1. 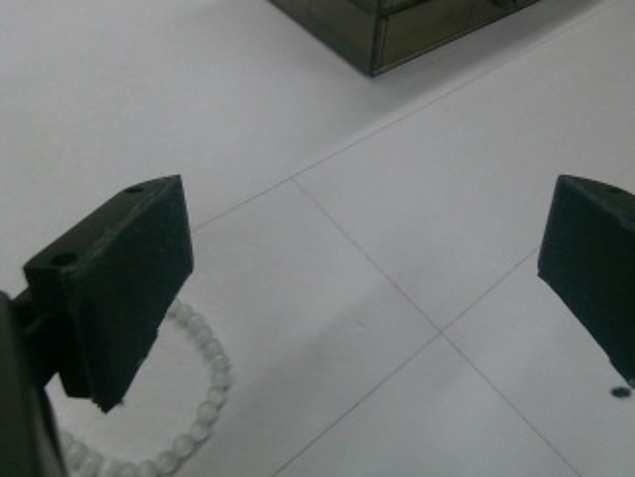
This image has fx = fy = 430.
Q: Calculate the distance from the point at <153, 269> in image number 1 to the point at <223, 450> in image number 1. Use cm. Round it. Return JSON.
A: {"result_cm": 7}
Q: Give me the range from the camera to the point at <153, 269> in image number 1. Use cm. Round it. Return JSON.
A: {"result_cm": 8}
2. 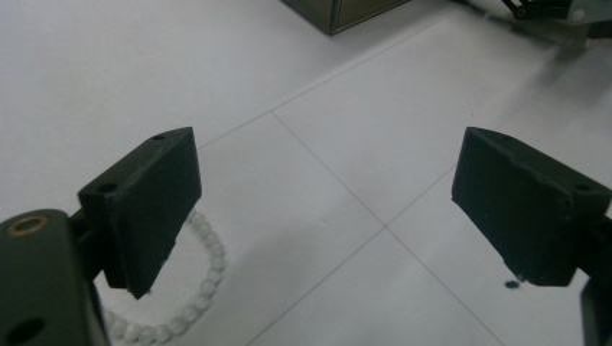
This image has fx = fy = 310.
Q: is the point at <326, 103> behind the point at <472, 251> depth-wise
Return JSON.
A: {"result": true}
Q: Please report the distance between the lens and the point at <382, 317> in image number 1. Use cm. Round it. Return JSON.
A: {"result_cm": 16}
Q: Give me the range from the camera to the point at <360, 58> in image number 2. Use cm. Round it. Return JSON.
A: {"result_cm": 22}
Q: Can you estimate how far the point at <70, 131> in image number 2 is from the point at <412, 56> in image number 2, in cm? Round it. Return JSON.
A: {"result_cm": 22}
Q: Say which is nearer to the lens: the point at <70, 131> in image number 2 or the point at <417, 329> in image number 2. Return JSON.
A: {"result": "point at <417, 329> in image number 2"}
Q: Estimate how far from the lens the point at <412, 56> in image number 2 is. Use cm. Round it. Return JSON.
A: {"result_cm": 22}
